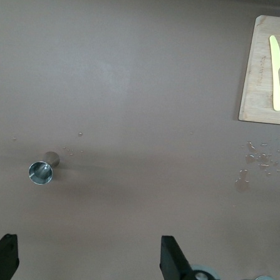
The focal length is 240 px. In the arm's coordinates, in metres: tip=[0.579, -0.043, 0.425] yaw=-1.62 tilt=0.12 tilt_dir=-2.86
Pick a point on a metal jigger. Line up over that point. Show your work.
Metal jigger: pixel (42, 171)
Going straight down, the gripper lands at: (94, 137)
Error right in the picture: about -0.111 m
Error up in the picture: about -0.058 m
Picture right, in the arm's axes = (cos(yaw), sin(yaw)) = (cos(-1.62), sin(-1.62)) = (-0.049, -0.999)
Picture up, in the arm's axes = (-sin(yaw), cos(yaw)) = (0.999, -0.049)
Move = error right * picture right + error up * picture up = -0.111 * (-0.049, -0.999) + (-0.058) * (0.999, -0.049) = (-0.053, 0.114) m
New position = tip + move = (0.579, -0.043) + (-0.053, 0.114) = (0.526, 0.071) m
Distance to move = sqrt((-0.053)^2 + 0.114^2) = 0.126 m
Lined up before the move (within 0.02 m)? 0.126 >= 0.02, so no
